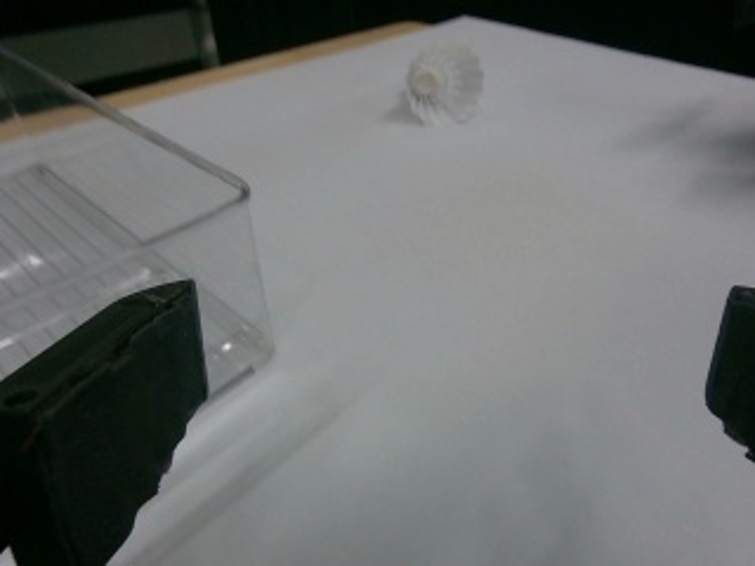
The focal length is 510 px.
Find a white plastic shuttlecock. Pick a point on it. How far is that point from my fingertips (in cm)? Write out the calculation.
Where the fingertips would meet: at (451, 317), depth ≈ 11.4 cm
White plastic shuttlecock: at (444, 71), depth ≈ 40.5 cm
Ahead = object depth - fingertip depth = 40.5 - 11.4 = 29.1 cm
Right of the fingertips ≈ 1.9 cm
Down from the fingertips ≈ -17.5 cm
Total distance = √(ahead² + right² + down²) = √(29.1² + 1.9² + (-17.5)²) = 34.0 cm
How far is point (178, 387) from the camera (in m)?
0.08
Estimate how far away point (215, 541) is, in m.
0.16
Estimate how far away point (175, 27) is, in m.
1.33
